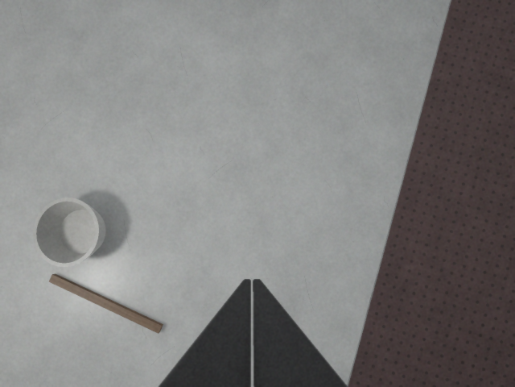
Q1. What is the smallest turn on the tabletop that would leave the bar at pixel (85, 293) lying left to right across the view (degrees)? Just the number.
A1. 23

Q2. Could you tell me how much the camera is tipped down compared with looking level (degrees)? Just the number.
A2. 83

